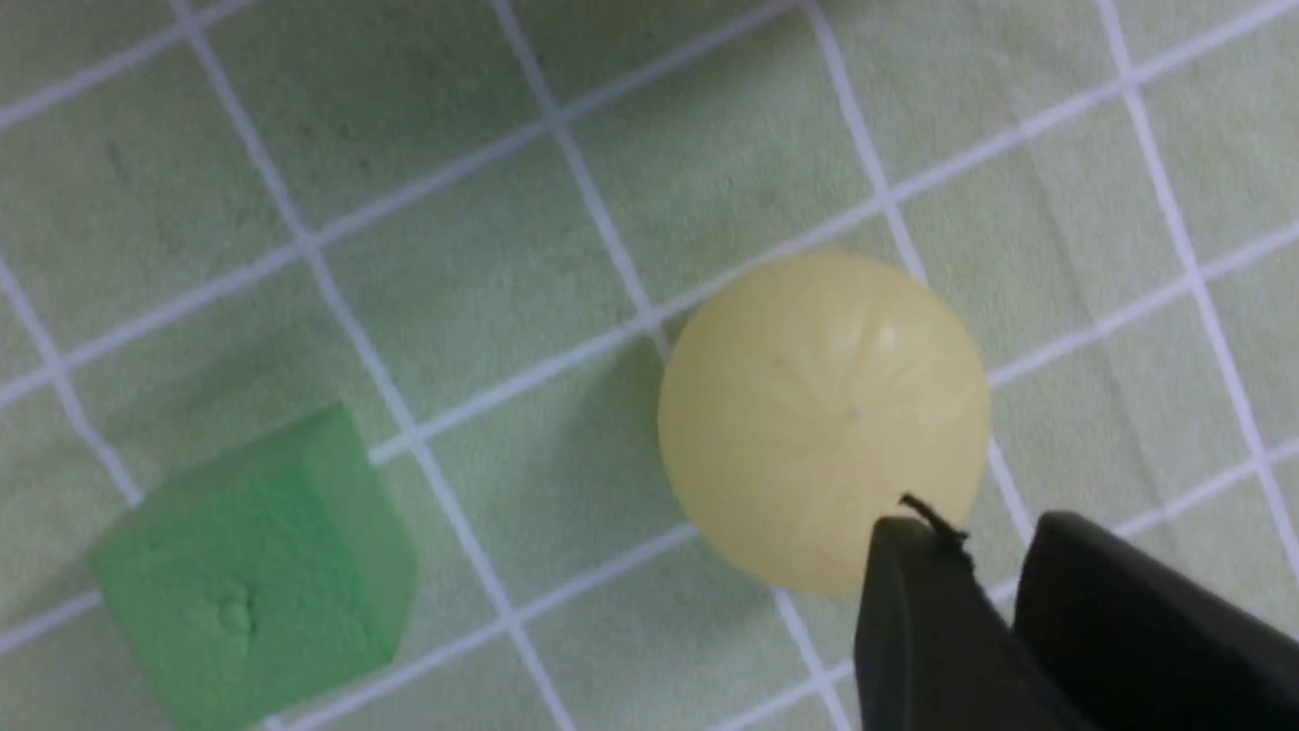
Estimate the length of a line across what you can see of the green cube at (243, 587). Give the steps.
Physical span ≈ 4.8 cm
Opposite edges: (127, 640), (400, 516)
Span in pixels = √((400 - 127)² + (640 - 516)²) = 300 px
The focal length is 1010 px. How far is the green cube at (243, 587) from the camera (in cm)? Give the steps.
Depth = focal length · physical span / span in pixels = 1010 · 4.8 / 300 = 16.2 cm
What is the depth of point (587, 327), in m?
0.183
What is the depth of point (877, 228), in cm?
18.4
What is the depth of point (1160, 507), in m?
0.197
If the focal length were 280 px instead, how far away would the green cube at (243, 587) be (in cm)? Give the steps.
Depth = focal length · physical span / span in pixels = 280 · 4.8 / 300 = 4.5 cm
